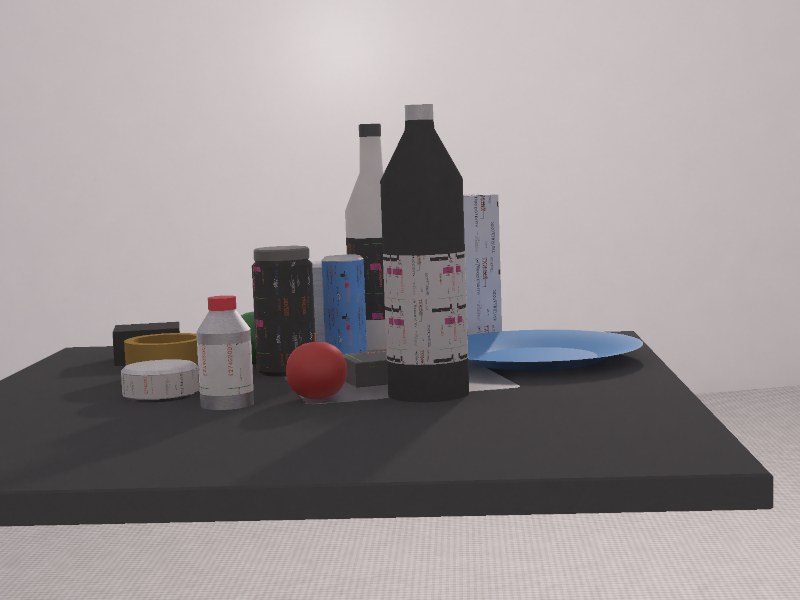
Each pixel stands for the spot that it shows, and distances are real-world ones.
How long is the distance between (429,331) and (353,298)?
0.283 metres

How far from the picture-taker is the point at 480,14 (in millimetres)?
5241

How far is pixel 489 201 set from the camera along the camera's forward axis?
1700mm

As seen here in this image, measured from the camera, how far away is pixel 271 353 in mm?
1533

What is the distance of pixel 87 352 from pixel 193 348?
32.9 cm

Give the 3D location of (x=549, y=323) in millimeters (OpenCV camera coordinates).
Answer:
(634, 100, 5444)

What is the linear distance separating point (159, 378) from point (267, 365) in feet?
0.563

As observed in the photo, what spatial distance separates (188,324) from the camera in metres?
5.120

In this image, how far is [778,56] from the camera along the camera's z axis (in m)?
5.541

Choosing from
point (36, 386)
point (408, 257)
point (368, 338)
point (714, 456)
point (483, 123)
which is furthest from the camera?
point (483, 123)

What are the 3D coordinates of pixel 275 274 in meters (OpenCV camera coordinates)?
(-0.147, -0.030, 1.519)

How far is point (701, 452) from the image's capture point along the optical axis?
3.581 ft

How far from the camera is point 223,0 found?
5.017m

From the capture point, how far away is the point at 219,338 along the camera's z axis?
1.343m

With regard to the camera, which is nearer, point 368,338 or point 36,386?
point 36,386

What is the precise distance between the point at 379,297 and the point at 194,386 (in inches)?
14.25

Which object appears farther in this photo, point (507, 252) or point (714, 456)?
point (507, 252)
